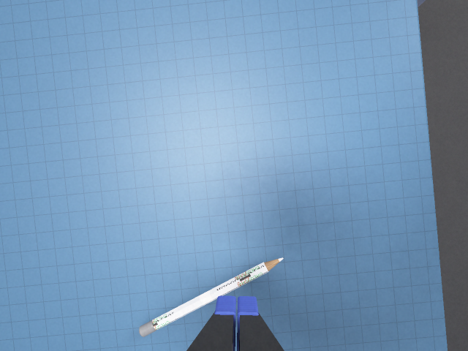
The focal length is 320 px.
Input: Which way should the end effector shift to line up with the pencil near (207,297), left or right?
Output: Easy: left.
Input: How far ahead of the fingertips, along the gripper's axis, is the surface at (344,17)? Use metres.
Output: 0.071 metres ahead.
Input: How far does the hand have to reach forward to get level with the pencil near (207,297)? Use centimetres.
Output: Looks like 6.7 centimetres.
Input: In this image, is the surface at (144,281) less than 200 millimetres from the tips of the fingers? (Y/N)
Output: Y
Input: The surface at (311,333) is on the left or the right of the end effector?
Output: Confirmed: right.
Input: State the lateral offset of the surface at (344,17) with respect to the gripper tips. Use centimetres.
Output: Around 7.0 centimetres to the right.
